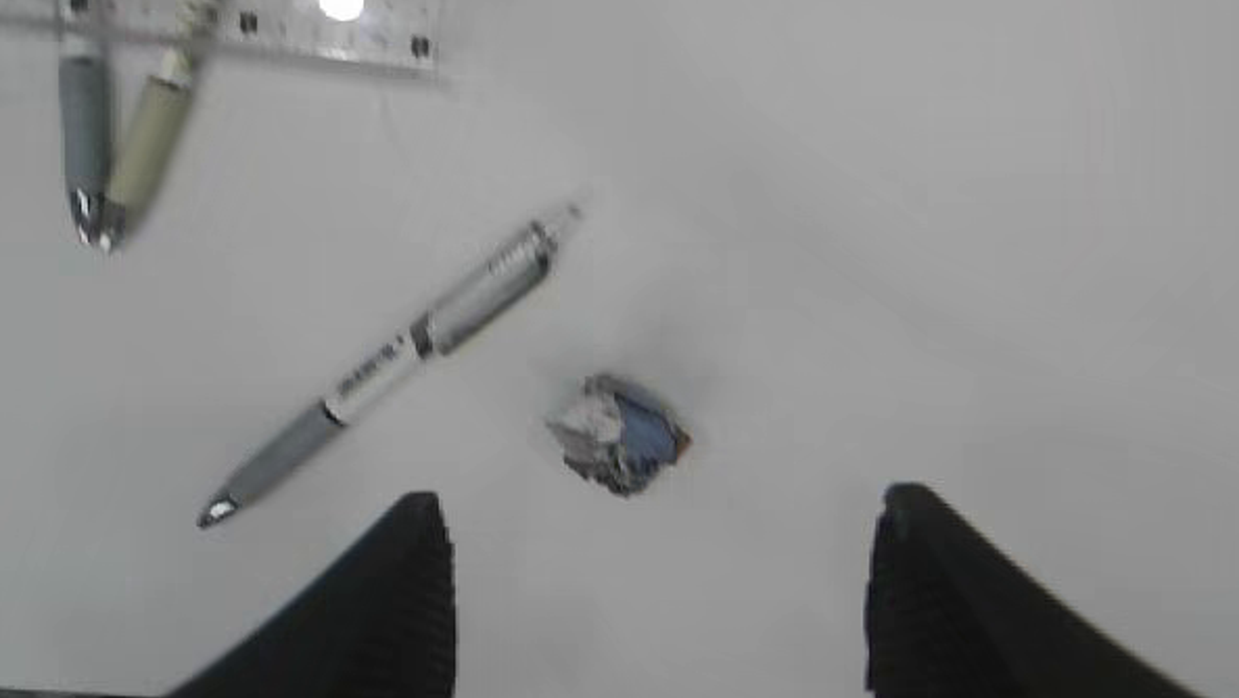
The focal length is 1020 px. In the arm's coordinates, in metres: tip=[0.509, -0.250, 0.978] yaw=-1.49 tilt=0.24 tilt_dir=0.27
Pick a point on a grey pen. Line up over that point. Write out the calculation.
Grey pen: pixel (519, 268)
Going straight down, the gripper lands at: (669, 264)
Offset right in the image ≈ -0.044 m
Offset up in the image ≈ 0.000 m
Image right, in the arm's axes = (cos(yaw), sin(yaw)) = (cos(-1.49), sin(-1.49)) = (0.081, -0.997)
Image up, in the arm's axes = (-sin(yaw), cos(yaw)) = (0.997, 0.081)
Move = offset right × image right + offset up × image up = -0.044 × (0.081, -0.997) + 0.000 × (0.997, 0.081) = (-0.004, 0.044) m
New position = tip + move = (0.509, -0.250) + (-0.004, 0.044) = (0.505, -0.206) m
Distance to move = √((-0.004)² + 0.044²) = 0.044 m
Already lined up (within 0.02 m)? 0.044 ≥ 0.02, so no
